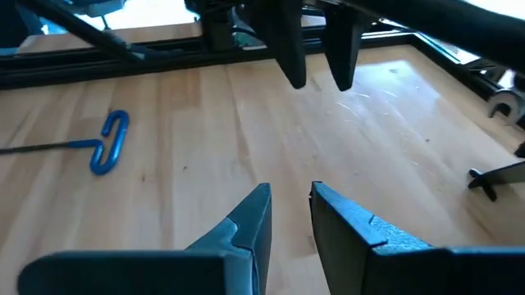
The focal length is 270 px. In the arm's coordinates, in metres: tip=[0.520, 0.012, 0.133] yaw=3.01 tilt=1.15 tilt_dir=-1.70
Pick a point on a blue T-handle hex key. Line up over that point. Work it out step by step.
Blue T-handle hex key: at (101, 168)
Going straight down, the gripper lands: below the picture
Error right in the picture ≈ -0.194 m
Error up in the picture ≈ 0.125 m
Picture right, in the arm's axes = (cos(yaw), sin(yaw)) = (cos(3.01), sin(3.01)) = (-0.991, 0.131)
Picture up, in the arm's axes = (-sin(yaw), cos(yaw)) = (-0.131, -0.991)
Move = error right * picture right + error up * picture up = -0.194 * (-0.991, 0.131) + 0.125 * (-0.131, -0.991) = (0.176, -0.149) m
Goal = tip + move = (0.520, 0.012) + (0.176, -0.149) = (0.696, -0.137) m
Length of the move = sqrt(0.176^2 + (-0.149)^2) = 0.231 m
Already lined up (within 0.02 m)? 0.231 >= 0.02, so no
